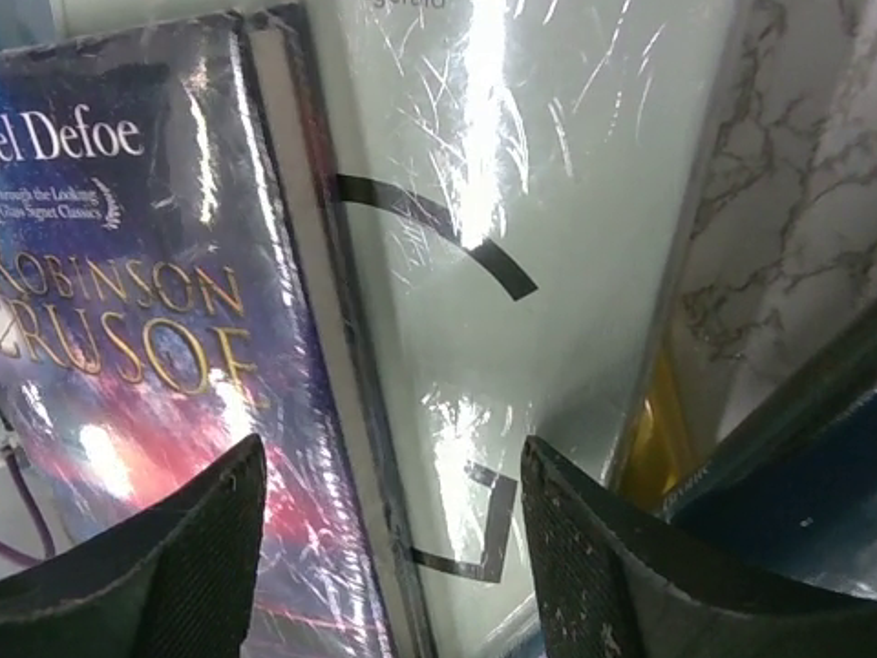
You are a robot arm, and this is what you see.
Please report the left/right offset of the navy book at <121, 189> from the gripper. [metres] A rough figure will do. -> My estimate is 0.06 m left.
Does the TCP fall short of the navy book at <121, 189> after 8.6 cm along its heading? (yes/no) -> no
